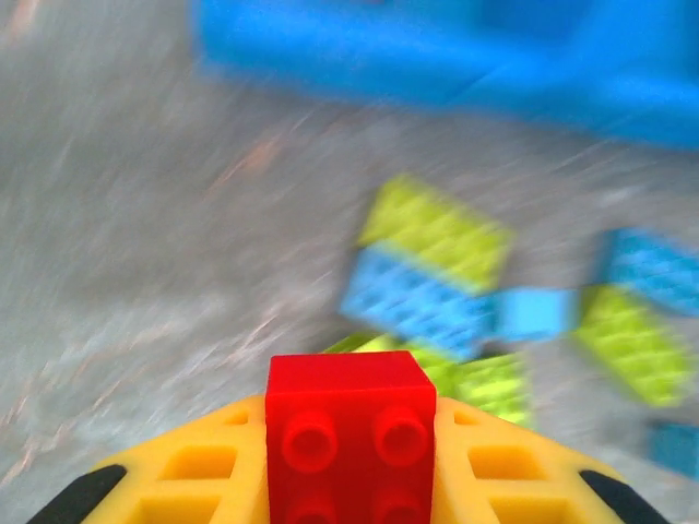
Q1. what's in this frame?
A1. A yellow gripper is holding a red studded brick above a grey surface with blurry green and blue bricks and a blue plastic object at the top.

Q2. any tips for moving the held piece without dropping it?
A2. Keep a steady grip on its sides and move it slowly clear of the loose pieces below.

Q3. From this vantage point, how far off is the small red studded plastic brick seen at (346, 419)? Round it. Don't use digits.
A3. seven centimetres

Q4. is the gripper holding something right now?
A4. Yes, it is.

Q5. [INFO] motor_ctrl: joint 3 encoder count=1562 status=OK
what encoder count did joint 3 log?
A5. 1562 counts

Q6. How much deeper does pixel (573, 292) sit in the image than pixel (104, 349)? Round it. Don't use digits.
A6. six centimetres

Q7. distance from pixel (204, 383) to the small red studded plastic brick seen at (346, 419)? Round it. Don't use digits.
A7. thirteen centimetres

